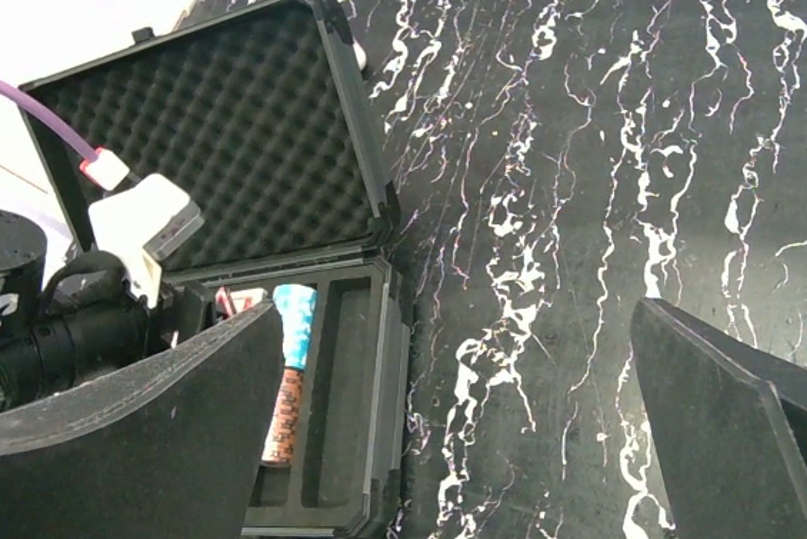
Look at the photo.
left or right the case at (332, 126): left
end effector to the case at (332, 126) axial (centimetres): 31.1
